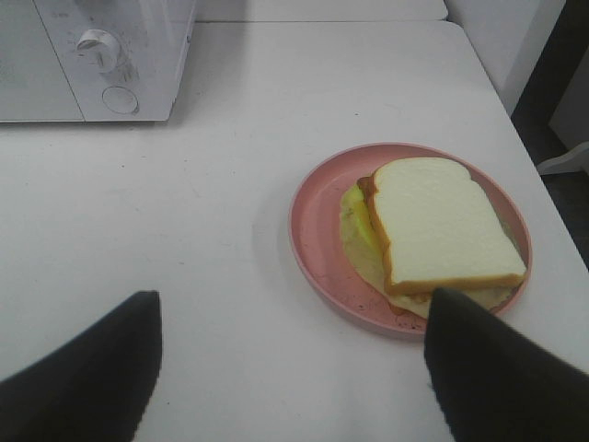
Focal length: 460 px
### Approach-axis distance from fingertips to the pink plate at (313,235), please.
Something like 0.287 m.

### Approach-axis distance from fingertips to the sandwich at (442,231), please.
Something like 0.238 m.

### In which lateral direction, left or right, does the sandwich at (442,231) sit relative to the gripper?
Right, as far as I can tell.

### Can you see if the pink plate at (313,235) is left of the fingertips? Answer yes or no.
No.

